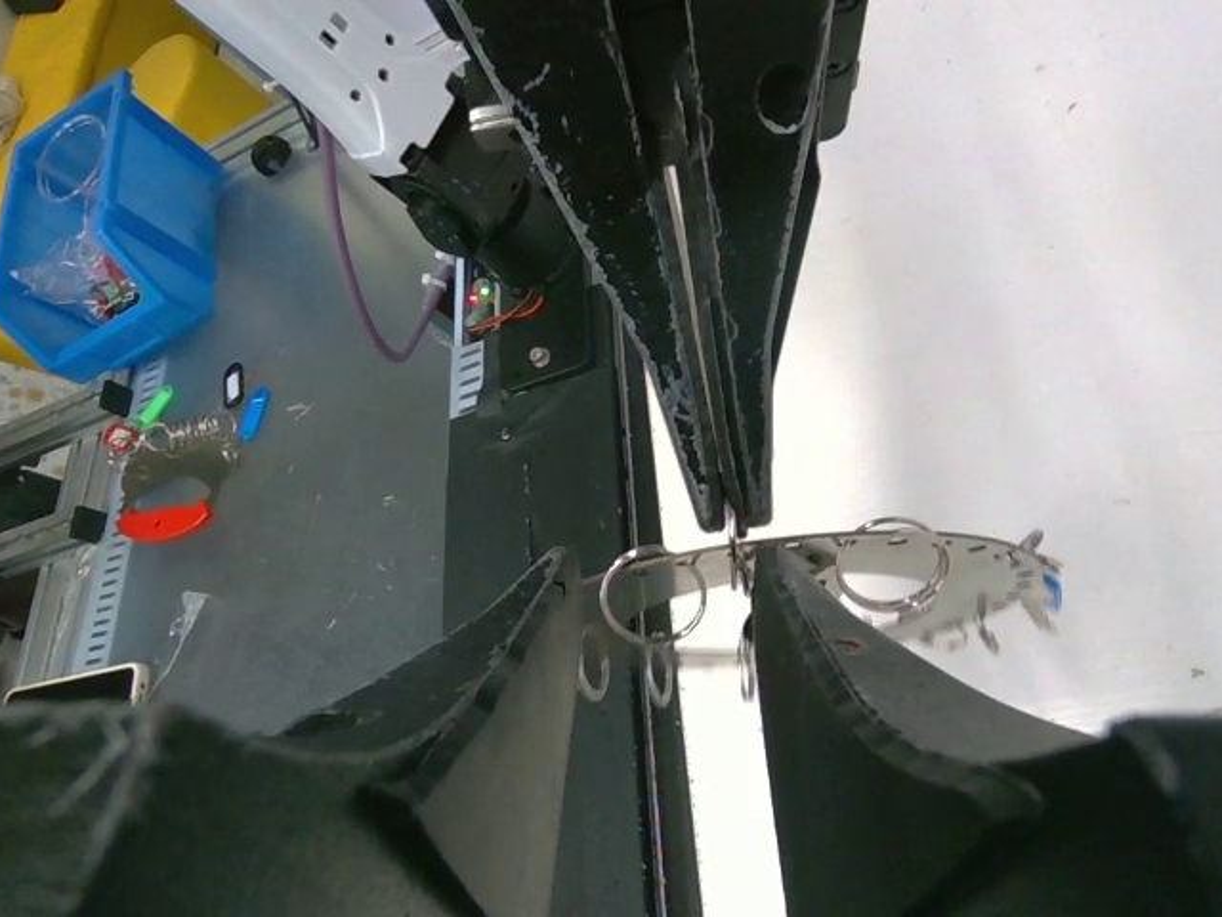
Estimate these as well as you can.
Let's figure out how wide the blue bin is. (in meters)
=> About 0.245 meters, judging by the image.
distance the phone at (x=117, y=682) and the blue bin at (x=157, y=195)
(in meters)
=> Somewhere around 0.431 meters.
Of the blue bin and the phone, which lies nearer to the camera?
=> The phone is closer.
